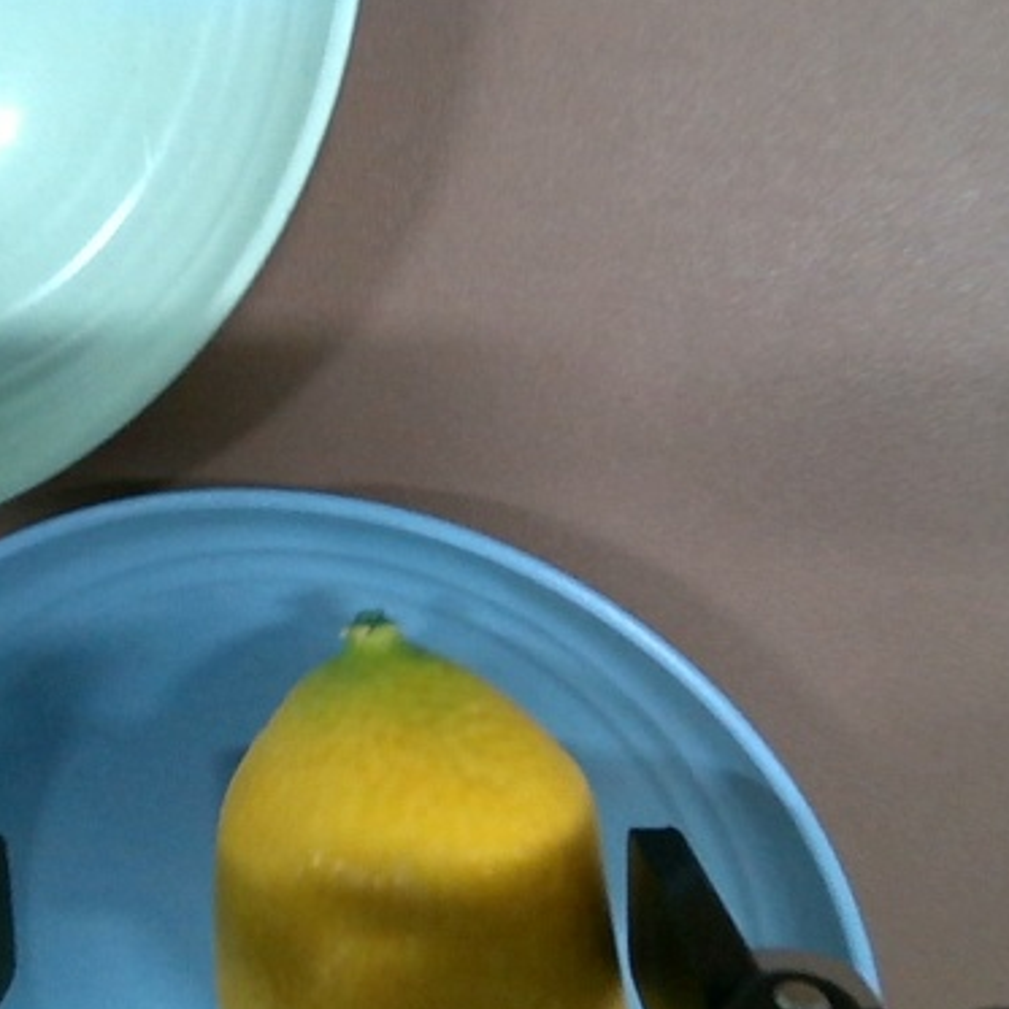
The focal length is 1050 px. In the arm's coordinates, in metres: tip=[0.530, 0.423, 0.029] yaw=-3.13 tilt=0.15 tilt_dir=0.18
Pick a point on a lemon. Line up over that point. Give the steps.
Lemon: at (417, 953)
Spot straight below the gripper: (322, 845)
Gap right in the picture ≈ 0.018 m
Gap up in the picture ≈ 0.003 m
Picture right, in the arm's axes = (cos(yaw), sin(yaw)) = (cos(-3.13), sin(-3.13)) = (-1.000, -0.012)
Picture up, in the arm's axes = (-sin(yaw), cos(yaw)) = (0.012, -1.000)
Move = gap right × picture right + gap up × picture up = 0.018 × (-1.000, -0.012) + 0.003 × (0.012, -1.000) = (-0.018, -0.003) m
Goal = tip + move = (0.530, 0.423) + (-0.018, -0.003) = (0.512, 0.420) m
Distance to move = √((-0.018)² + (-0.003)²) = 0.018 m
Lined up before moving (within 0.02 m)? 0.018 < 0.02, so yes
